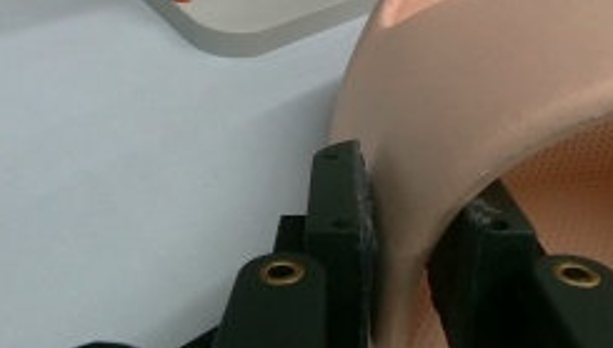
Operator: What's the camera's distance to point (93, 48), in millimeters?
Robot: Point (93, 48) sits about 208 millimeters away.
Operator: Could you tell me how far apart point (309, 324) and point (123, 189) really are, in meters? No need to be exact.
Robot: Close to 0.12 meters.
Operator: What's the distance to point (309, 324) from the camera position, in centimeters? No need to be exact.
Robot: The camera is 6 centimeters from point (309, 324).
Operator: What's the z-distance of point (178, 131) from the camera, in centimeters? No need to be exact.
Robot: Maybe 19 centimeters.
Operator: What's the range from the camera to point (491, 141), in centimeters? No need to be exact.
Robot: It's roughly 7 centimeters from the lens.
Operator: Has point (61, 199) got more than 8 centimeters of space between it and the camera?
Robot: yep
